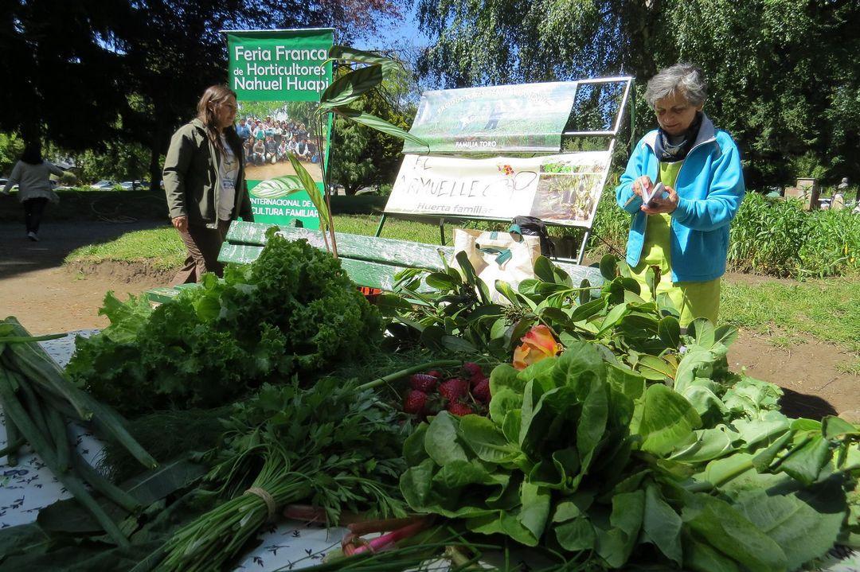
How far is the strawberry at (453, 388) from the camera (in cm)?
142.7
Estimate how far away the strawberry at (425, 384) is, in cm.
147.2
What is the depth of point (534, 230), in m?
3.270
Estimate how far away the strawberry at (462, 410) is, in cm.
134.4
